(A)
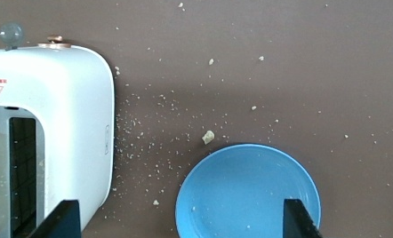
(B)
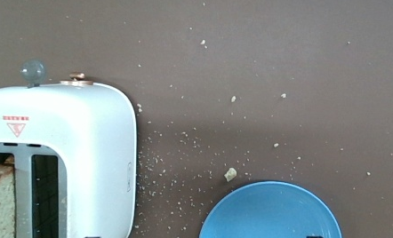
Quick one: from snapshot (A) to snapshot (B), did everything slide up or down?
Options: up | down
down
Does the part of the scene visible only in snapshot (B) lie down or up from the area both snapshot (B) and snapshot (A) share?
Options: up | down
up
